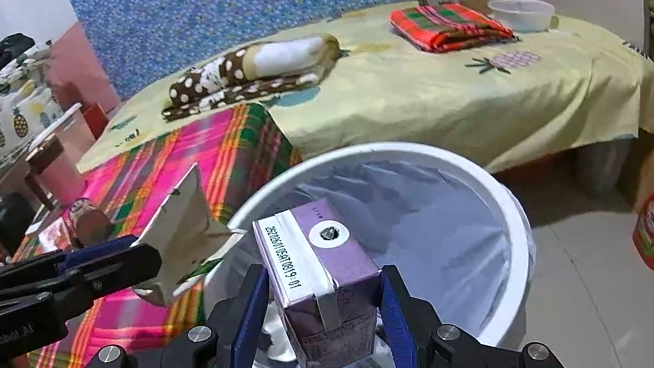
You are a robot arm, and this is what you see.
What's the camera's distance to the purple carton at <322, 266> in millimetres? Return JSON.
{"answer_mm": 109}

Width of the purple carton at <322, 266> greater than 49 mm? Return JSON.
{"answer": false}

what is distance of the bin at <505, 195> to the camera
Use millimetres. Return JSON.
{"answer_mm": 203}

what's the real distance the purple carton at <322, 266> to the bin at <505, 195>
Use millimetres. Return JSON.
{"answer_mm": 169}

